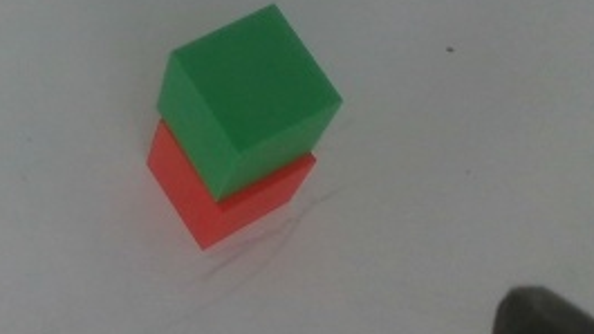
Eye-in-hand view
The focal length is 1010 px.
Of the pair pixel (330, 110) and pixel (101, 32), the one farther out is pixel (101, 32).
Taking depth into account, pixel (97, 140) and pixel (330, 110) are 142 millimetres apart.
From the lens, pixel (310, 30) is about 538 millimetres away.
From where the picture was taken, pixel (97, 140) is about 484 millimetres away.
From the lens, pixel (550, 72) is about 551 millimetres away.
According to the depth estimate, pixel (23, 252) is 451 millimetres from the camera.
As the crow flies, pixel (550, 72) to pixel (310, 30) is 126 millimetres.
